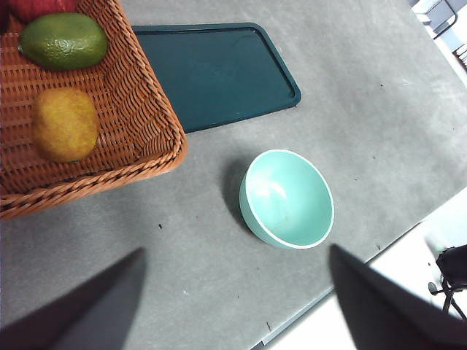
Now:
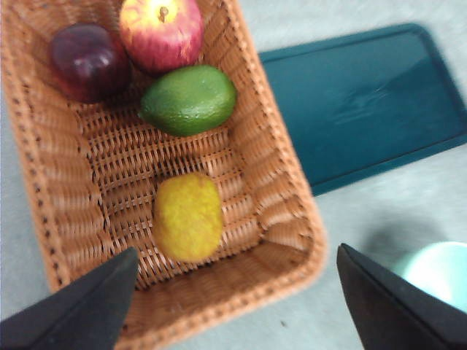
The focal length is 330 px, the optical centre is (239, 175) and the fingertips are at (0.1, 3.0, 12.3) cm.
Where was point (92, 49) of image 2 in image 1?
out of view
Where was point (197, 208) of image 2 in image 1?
[73, 109]
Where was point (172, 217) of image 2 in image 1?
[50, 114]
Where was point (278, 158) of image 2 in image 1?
[145, 83]
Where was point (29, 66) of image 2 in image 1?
out of view
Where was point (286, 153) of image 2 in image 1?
[152, 79]
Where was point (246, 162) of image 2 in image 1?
[120, 97]
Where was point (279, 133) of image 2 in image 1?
[145, 65]
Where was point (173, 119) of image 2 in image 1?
[50, 47]
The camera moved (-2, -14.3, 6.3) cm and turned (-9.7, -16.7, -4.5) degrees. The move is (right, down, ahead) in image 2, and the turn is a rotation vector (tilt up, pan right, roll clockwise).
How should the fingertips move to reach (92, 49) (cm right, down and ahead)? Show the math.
In image 1: out of view, so can't triangulate
Depth ≈ 25.0 cm
Right of the camera = (x - centre x) * depth / focal length = (92 - 239) * 25.0 / 330 = -11.1 cm
Down from the camera = (y - centre y) * depth / focal length = (49 - 175) * 25.0 / 330 = -9.5 cm
Offset = (right, down, depth) - fingertips = (-11.1, -9.5, 25.0) - (0.1, 3.0, 12.3) = (-11.2, -12.5, 12.7) cm
Would the fingertips close on that exact spot? no
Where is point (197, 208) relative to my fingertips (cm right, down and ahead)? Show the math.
In image 1: (73, 109)
Lens distortion: small
Without the rotation = (73, 109) rotated by (9.7, 16.7, 4.5) degrees = (183, 48)
Parallax in y = 48 - 208 = -160 px
Pixels from centre = 48 - 175 = -127 px
Depth = (focal length * move down - pixels from centre * move ahead) / parallax = (330 * (-14.3) - (-127) * 6.3) / (-160) = (-4719 - (-800.1)) / (-160) = -3918.9 / (-160) = 24.5 cm
Right of the camera = (x - centre x) * depth / focal length = (197 - 239) * 24.5 / 330 = -3.1 cm
Down from the camera = (y - centre y) * depth / focal length = (208 - 175) * 24.5 / 330 = 2.5 cm
Offset = (right, down, depth) - fingertips = (-3.1, 2.5, 24.5) - (0.1, 3.0, 12.3) = (-3.2, -0.5, 12.2) cm
Would the fingertips close on that exact spot? no
